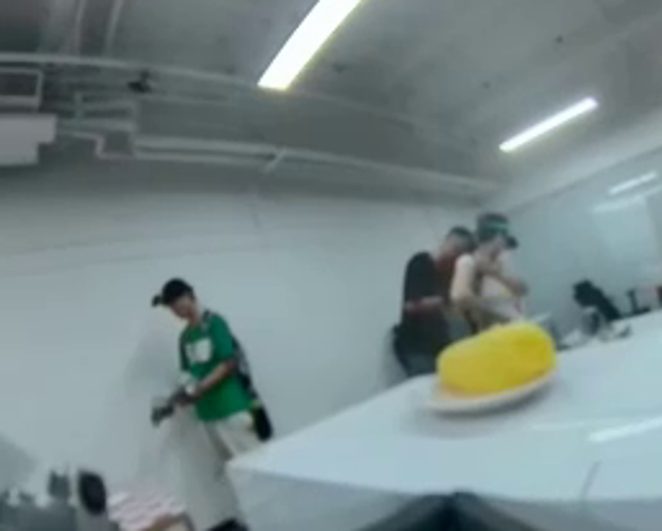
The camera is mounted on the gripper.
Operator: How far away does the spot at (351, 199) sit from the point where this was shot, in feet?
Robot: 14.5 feet
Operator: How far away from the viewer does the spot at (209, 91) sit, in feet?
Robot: 11.0 feet
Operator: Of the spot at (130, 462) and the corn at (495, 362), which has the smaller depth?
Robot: the corn at (495, 362)
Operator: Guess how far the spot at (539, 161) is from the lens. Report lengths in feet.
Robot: 16.9 feet
